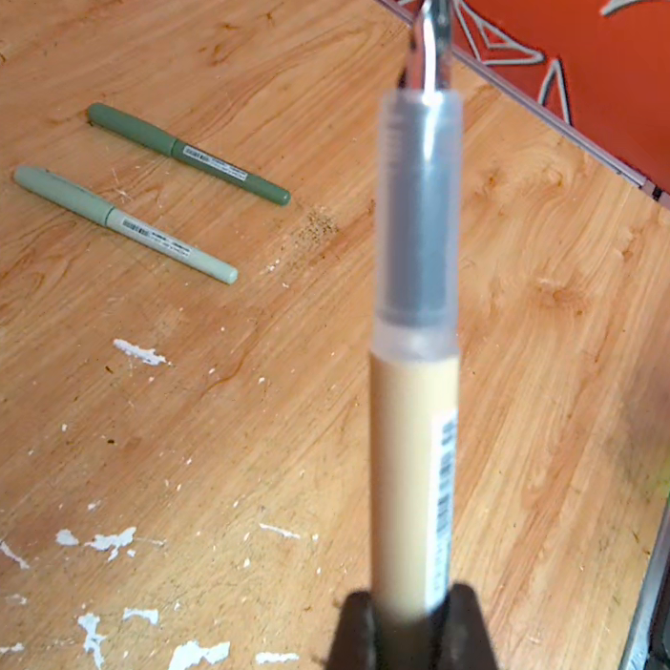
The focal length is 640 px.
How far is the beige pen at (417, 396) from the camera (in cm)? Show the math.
Physical span ≈ 1.1 cm
Edge pixels: (370, 396), (457, 397)
Apparent span = √((457 - 370)² + (397 - 396)²) = 87 px
Distance = focal length × physical span / apparent span = 640 × 1.1 / 87 = 8.1 cm
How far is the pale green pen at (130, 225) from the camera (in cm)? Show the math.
Physical span ≈ 14.0 cm
Edge pixels: (16, 170), (237, 277)
Apparent span = √((237 - 16)² + (277 - 170)²) = 246 px
Distance = focal length × physical span / apparent span = 640 × 14.0 / 246 = 36.4 cm
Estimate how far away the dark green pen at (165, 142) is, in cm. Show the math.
Physical span ≈ 14.0 cm
Edge pixels: (88, 108), (290, 198)
Apparent span = √((290 - 88)² + (198 - 108)²) = 221 px
Distance = focal length × physical span / apparent span = 640 × 14.0 / 221 = 40.5 cm
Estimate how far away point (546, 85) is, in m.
0.65
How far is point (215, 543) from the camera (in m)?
0.31
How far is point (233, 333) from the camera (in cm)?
37.0
